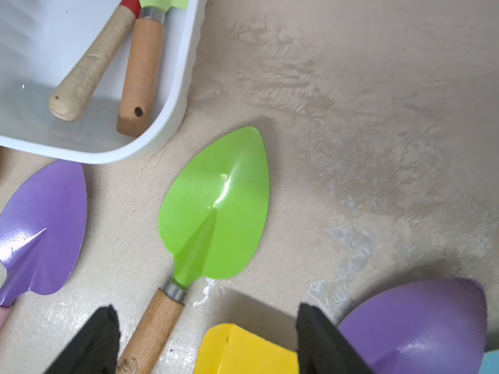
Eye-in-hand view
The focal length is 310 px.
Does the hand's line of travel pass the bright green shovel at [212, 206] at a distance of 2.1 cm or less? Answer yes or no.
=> No
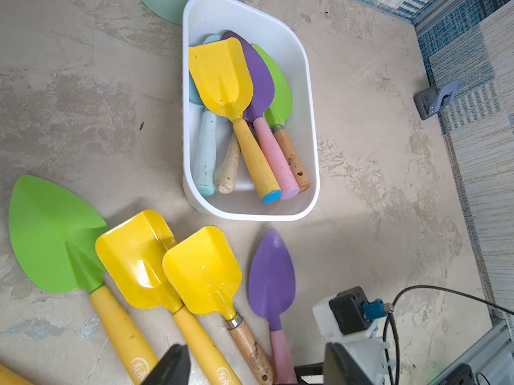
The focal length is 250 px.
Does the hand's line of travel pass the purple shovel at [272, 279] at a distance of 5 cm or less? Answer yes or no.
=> No
